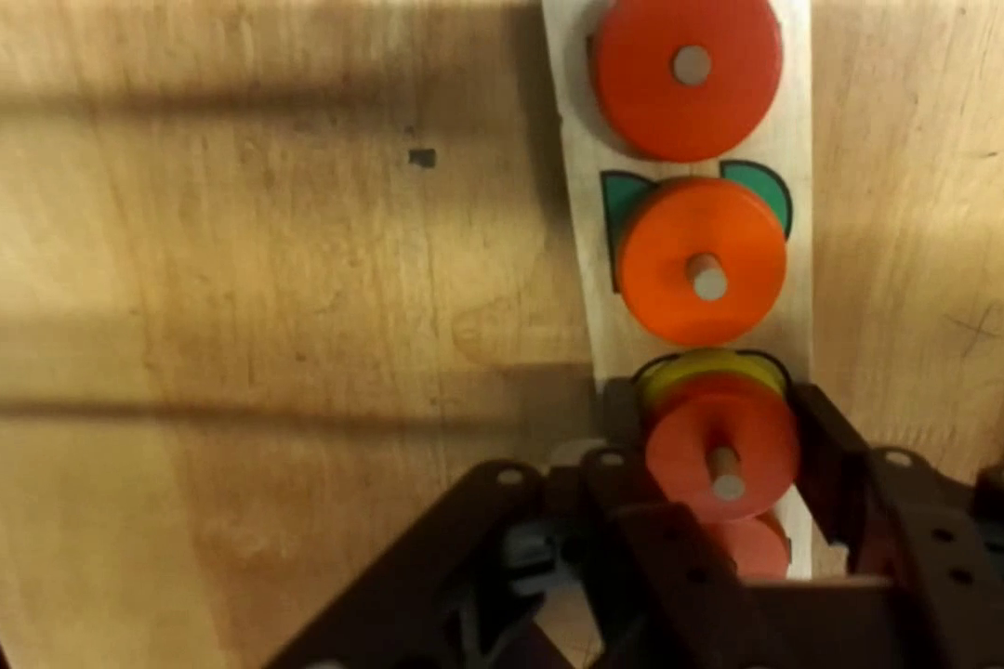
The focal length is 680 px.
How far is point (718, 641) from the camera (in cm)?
7.4
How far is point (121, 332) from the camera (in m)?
0.178
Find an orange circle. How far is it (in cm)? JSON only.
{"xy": [747, 222], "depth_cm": 13.5}
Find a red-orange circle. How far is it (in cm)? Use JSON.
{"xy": [677, 464], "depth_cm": 14.9}
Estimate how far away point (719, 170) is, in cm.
14.1
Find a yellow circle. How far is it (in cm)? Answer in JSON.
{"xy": [709, 364], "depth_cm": 15.4}
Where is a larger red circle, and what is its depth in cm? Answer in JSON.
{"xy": [643, 102], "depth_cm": 12.6}
